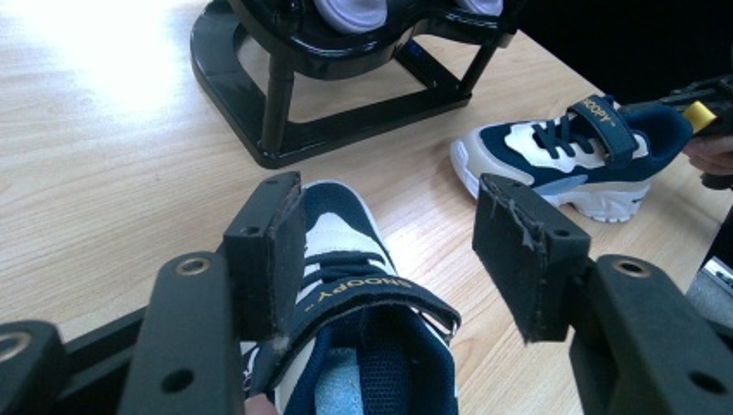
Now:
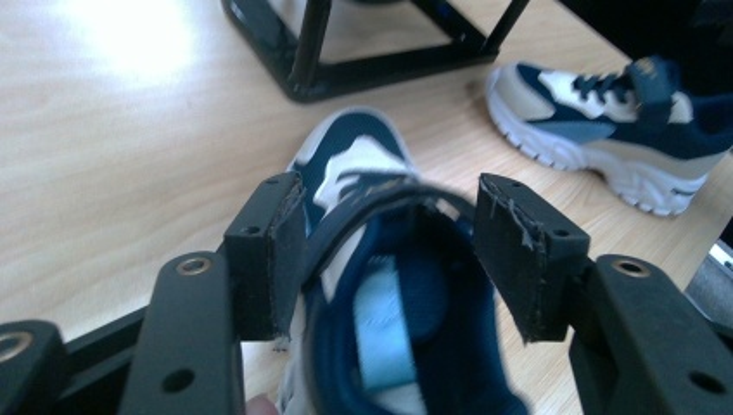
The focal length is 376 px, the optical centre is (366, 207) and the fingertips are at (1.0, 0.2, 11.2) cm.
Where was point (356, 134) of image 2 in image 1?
[320, 211]
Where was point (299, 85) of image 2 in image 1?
[269, 149]
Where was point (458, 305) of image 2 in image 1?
[419, 400]
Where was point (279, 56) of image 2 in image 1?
[248, 119]
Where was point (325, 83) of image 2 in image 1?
[296, 144]
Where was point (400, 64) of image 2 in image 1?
[372, 117]
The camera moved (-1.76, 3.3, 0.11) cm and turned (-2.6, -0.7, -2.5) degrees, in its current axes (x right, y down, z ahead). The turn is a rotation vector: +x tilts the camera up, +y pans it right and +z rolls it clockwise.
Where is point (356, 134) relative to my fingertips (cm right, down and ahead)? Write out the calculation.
In image 1: (320, 211)
Lens distortion: small
Corrected for the turn = (320, 211) rotated by (2.6, 0.7, 2.5) degrees = (325, 192)
Shift in y = 192 − 134 = 58 px
Pixels from centre = 192 − 207 = -15 px
Depth = (focal length × move down − pixels from centre × move ahead) ÷ shift = (376 × 3.3 − (-15) × 0.11) ÷ 58 = (1240.8 − (-1.65)) ÷ 58 = 1242.45 ÷ 58 = 21.4 cm
Right of the camera = (x − centre x) × depth ÷ focal length = (356 − 366) × 21.4 ÷ 376 = -0.6 cm
Down from the camera = (y − centre y) × depth ÷ focal length = (134 − 207) × 21.4 ÷ 376 = -4.2 cm
From the fingertips = (right, down, depth) − fingertips = (-0.6, -4.2, 21.4) − (1.0, 0.2, 11.2) = (-1.6, -4.4, 10.2) cm
Between the fingers? no
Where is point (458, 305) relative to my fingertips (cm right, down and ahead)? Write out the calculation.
In image 1: (419, 400)
Lens distortion: small
Corrected for the turn = (419, 400) rotated by (2.6, 0.7, 2.5) degrees = (415, 381)
Shift in y = 381 − 305 = 76 px
Pixels from centre = 381 − 207 = 174 px
Depth = (focal length × move down − pixels from centre × move ahead) ÷ shift = (376 × 3.3 − 174 × 0.11) ÷ 76 = (1240.8 − 19.14) ÷ 76 = 1221.66 ÷ 76 = 16.1 cm
Right of the camera = (x − centre x) × depth ÷ focal length = (458 − 366) × 16.1 ÷ 376 = 3.9 cm
Down from the camera = (y − centre y) × depth ÷ focal length = (305 − 207) × 16.1 ÷ 376 = 4.2 cm
From the fingertips = (right, down, depth) − fingertips = (3.9, 4.2, 16.1) − (1.0, 0.2, 11.2) = (2.9, 4.0, 4.9) cm
Between the fingers? no
